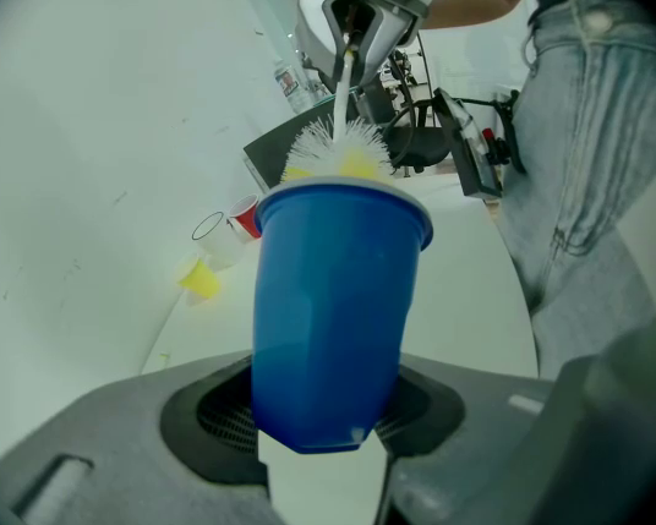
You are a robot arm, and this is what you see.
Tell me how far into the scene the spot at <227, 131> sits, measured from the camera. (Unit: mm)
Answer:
488
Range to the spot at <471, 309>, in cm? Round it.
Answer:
17
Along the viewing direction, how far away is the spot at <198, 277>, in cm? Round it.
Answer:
28
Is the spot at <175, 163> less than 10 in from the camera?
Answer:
No.
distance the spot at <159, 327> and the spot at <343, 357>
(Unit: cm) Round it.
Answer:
47
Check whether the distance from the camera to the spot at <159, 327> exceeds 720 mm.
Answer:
No.
